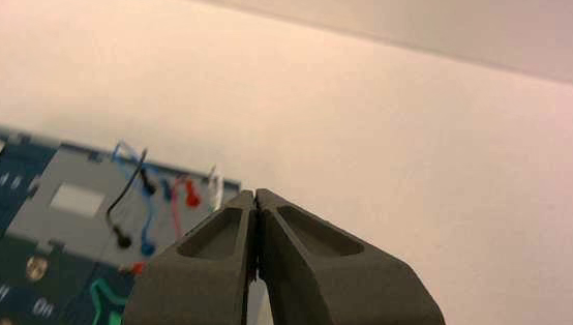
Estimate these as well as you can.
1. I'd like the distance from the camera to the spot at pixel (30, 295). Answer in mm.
357 mm
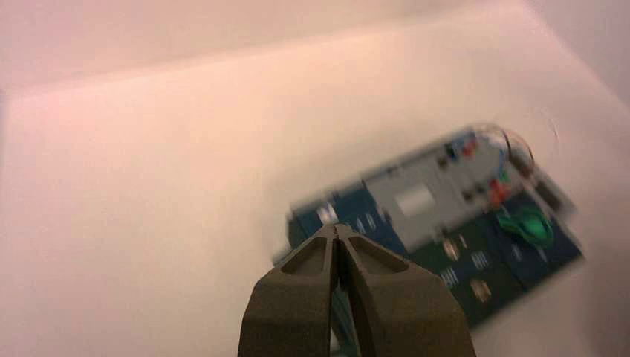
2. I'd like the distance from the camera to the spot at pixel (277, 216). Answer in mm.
476 mm
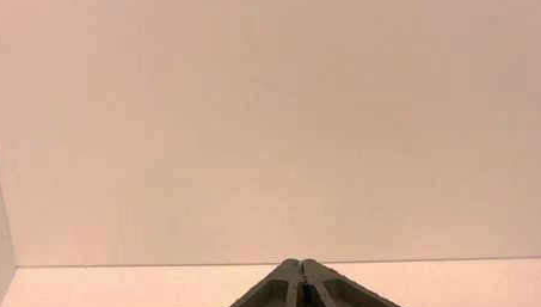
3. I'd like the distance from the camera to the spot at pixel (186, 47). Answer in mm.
576 mm
